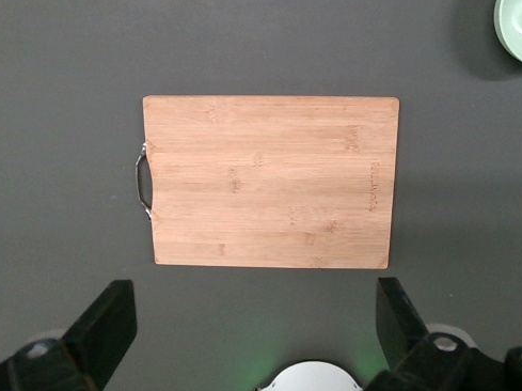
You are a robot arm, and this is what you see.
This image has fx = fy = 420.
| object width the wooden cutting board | 12.8 in |
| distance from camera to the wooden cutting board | 21.9 in |
